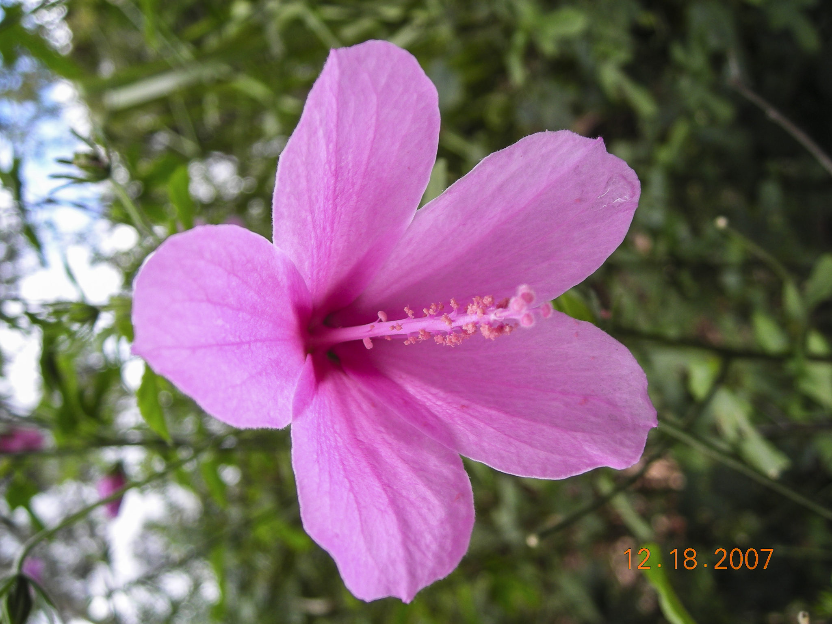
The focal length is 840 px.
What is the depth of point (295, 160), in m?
0.124
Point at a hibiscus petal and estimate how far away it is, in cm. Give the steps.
Location: (526, 397)
Endpoints: (336, 349), (653, 417)
Span in the image = sqrt((653 - 336)^2 + (417 - 349)^2) = 324 px
True span ≈ 5.2 cm
Distance from the camera = focal length * true span / span in the image = 840 * 5.2 / 324 = 13.5 cm
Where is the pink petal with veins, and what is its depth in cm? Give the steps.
Location: (512, 227)
Endpoints: (337, 317), (631, 170)
Span in the image = sqrt((631 - 337)^2 + (317 - 170)^2) = 329 px
True span ≈ 5.3 cm
Distance from the camera = focal length * true span / span in the image = 840 * 5.3 / 329 = 13.5 cm
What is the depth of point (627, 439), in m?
0.131
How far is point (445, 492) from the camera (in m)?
0.133
